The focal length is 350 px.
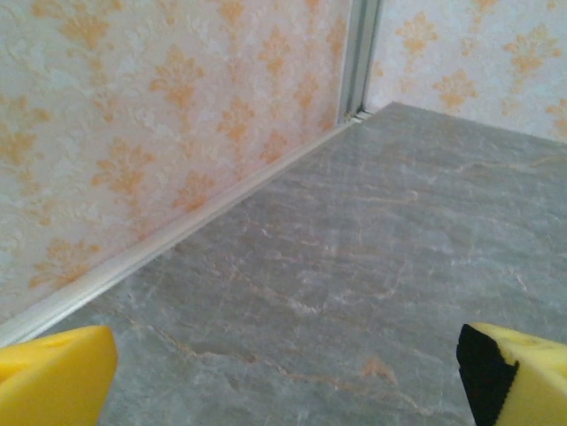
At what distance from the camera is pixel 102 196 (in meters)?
0.30

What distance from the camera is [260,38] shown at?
1.236ft

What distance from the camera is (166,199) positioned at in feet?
1.17

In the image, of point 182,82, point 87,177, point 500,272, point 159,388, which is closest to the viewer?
point 159,388

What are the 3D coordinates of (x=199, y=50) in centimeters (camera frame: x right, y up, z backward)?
(-7.3, 15.1, -31.9)

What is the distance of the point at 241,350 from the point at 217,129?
0.812ft

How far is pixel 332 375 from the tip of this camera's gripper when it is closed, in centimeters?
11.8

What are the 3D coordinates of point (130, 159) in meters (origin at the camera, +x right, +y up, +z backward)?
(-0.131, 0.048, -0.307)

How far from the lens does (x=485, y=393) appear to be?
0.08 meters

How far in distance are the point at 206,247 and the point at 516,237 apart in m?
0.26

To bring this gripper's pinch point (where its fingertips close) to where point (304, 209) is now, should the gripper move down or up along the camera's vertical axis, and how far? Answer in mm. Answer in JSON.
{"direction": "up", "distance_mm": 39}

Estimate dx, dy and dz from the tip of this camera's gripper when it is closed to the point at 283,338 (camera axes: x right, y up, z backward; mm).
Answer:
(1, -41, -118)

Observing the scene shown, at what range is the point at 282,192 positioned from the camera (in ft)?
1.11

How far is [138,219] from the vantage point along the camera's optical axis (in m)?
0.34

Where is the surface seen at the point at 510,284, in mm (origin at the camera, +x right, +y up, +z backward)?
(168, -51, -251)

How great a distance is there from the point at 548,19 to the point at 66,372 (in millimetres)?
552

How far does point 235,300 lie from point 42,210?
165 mm

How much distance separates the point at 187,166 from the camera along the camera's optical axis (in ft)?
1.19

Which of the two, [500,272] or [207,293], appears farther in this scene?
[500,272]

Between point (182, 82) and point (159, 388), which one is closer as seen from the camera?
point (159, 388)

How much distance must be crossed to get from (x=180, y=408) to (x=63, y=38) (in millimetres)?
241

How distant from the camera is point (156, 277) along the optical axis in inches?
9.78

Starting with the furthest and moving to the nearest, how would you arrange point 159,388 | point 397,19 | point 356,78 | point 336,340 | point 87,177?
1. point 356,78
2. point 397,19
3. point 87,177
4. point 336,340
5. point 159,388

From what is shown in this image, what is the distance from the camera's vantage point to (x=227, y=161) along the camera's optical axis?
41.0 centimetres

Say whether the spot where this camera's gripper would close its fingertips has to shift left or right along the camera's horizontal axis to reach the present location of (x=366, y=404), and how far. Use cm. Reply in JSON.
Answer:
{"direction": "right", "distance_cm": 4.5}

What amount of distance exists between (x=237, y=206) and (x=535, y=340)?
10.30 inches

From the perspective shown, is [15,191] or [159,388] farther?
[15,191]
